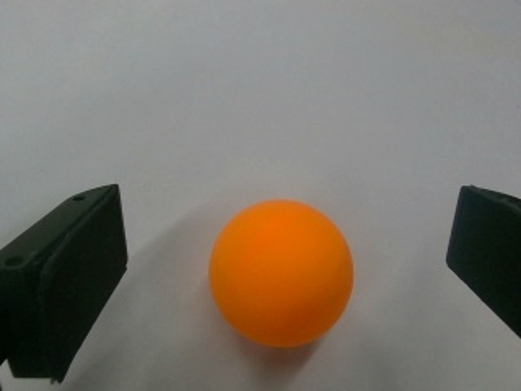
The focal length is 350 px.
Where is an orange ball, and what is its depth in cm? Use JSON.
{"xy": [280, 258], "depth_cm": 8.6}
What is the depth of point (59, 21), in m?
0.16
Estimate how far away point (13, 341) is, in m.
0.06
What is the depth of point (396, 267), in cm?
12.8
